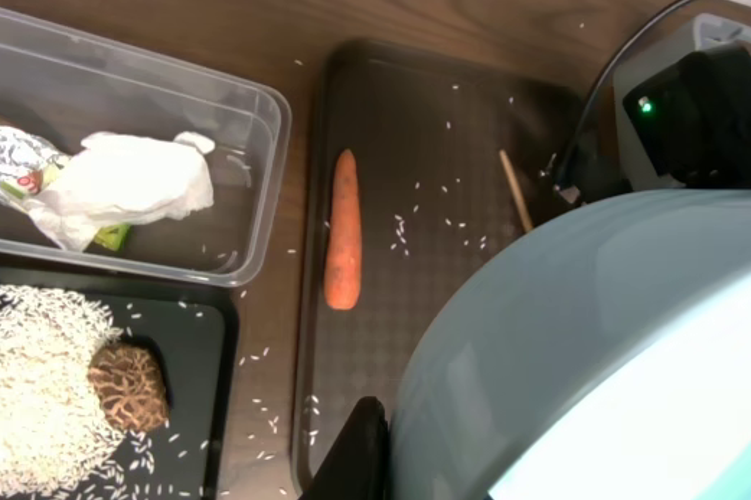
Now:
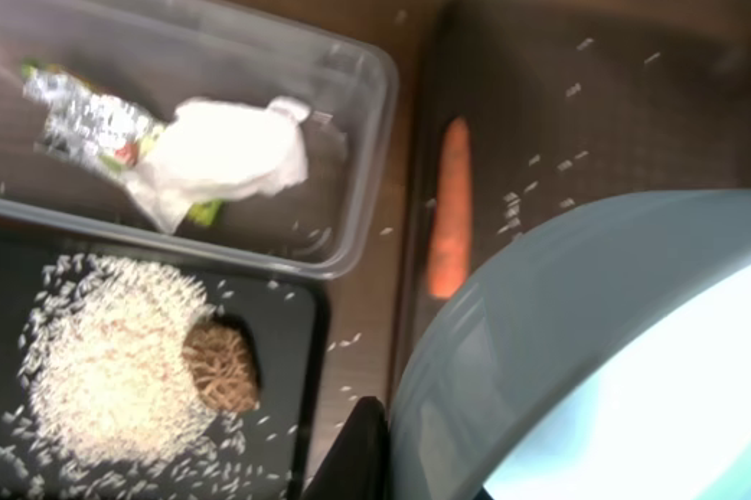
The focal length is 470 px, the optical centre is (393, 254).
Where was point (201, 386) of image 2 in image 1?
[107, 407]
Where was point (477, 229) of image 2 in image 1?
[366, 245]
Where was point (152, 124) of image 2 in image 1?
[56, 156]
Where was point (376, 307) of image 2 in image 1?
[283, 321]
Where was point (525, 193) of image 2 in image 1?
[412, 214]
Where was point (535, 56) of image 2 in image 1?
[414, 100]
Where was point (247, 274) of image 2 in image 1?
[155, 295]
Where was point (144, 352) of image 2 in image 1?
[46, 378]
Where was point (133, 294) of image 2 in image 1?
[33, 321]
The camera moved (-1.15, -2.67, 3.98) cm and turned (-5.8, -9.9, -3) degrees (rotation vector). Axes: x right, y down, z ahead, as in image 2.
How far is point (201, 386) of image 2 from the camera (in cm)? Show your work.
In image 1: (107, 407)
Lens distortion: small
Corrected for the turn = (107, 407) rotated by (5.8, 9.9, 3) degrees = (208, 334)
Shift in y = 334 - 386 = -52 px
Pixels from centre = 334 - 254 = 80 px
Depth = (focal length * move down - pixels from centre * move ahead) / shift = (470 * (-2.67) - 80 * 3.98) / (-52) = (-1254.9 - 318.4) / (-52) = -1573.3 / (-52) = 30.3 cm
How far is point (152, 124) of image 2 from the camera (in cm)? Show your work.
In image 1: (56, 156)
Lens distortion: small
Corrected for the turn = (56, 156) rotated by (5.8, 9.9, 3) degrees = (166, 103)
Shift in y = 103 - 124 = -21 px
Pixels from centre = 103 - 254 = -151 px
Depth = (focal length * move down - pixels from centre * move ahead) / shift = (470 * (-2.67) - (-151) * 3.98) / (-21) = (-1254.9 - (-600.98)) / (-21) = -653.92 / (-21) = 31.1 cm
